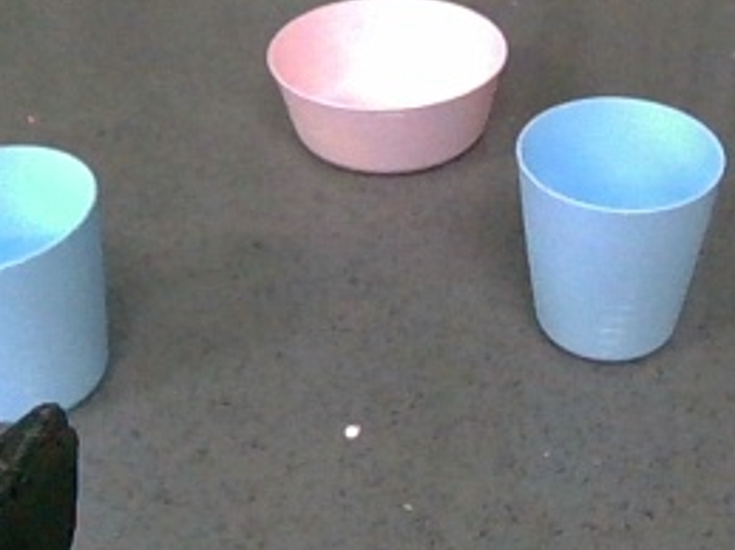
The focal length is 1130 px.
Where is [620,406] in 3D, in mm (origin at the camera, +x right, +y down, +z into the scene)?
(95, 49, 426)

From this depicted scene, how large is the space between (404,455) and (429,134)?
183mm

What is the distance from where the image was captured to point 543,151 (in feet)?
1.435

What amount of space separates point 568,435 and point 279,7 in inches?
16.12

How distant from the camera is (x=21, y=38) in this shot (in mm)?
702

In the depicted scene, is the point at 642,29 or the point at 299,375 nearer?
the point at 299,375

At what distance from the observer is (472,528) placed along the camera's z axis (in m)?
0.387

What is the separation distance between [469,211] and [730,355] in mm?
144

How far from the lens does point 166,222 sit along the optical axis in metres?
0.538

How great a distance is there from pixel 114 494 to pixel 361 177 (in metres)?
0.216

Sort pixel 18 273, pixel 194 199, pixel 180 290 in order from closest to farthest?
pixel 18 273 → pixel 180 290 → pixel 194 199

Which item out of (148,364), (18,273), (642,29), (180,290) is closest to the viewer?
(18,273)

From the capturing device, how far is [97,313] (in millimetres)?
434

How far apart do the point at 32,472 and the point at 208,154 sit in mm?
502

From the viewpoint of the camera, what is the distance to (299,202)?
54.6cm

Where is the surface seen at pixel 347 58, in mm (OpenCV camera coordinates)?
(-11, -119, 615)

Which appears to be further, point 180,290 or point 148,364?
point 180,290

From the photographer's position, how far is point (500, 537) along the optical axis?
383 millimetres

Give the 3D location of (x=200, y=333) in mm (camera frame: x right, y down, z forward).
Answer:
(-68, 23, 474)

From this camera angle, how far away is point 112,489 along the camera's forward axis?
0.410 metres

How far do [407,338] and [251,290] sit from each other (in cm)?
7.5

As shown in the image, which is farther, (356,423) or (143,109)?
(143,109)

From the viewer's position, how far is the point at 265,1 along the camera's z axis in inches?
28.83
